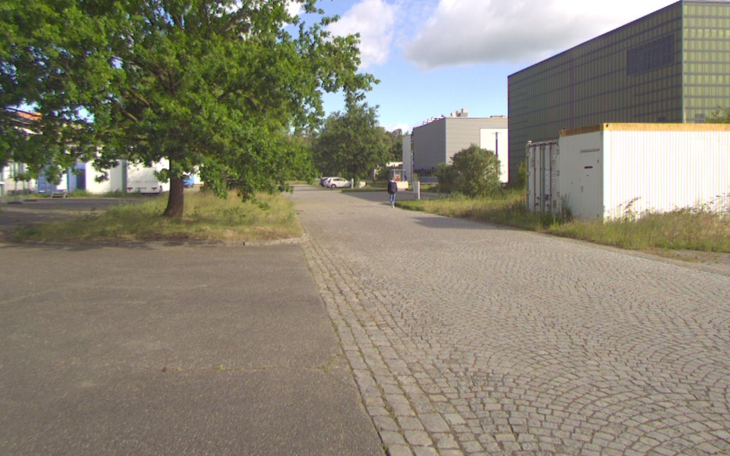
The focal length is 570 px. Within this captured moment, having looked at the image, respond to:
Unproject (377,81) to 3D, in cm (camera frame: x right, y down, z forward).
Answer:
(34, -384, 1543)

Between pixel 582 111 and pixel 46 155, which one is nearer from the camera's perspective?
pixel 46 155

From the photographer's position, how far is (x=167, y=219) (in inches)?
613

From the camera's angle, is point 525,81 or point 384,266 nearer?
point 384,266

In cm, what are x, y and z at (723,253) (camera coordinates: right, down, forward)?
(653, 43, 1100)

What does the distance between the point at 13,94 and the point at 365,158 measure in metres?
57.6

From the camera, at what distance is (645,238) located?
12.6 m

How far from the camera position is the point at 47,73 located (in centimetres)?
1259

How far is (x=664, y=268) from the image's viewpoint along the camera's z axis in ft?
31.2

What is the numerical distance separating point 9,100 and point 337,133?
5858 centimetres

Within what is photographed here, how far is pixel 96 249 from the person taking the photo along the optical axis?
1214cm

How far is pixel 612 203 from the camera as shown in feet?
51.3

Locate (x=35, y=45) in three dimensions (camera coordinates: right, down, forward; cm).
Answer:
(-611, -324, 1009)

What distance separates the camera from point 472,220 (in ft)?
65.2

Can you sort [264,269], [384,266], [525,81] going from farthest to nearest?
[525,81] → [384,266] → [264,269]

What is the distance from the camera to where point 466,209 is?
875 inches

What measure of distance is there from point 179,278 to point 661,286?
22.0 ft

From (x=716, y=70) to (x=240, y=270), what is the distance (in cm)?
3116

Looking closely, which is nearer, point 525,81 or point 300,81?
point 300,81

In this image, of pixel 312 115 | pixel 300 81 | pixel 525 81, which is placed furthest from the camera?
pixel 525 81

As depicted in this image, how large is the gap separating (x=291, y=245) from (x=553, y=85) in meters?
37.2

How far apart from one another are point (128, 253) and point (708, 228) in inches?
478

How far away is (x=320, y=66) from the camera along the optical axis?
579 inches
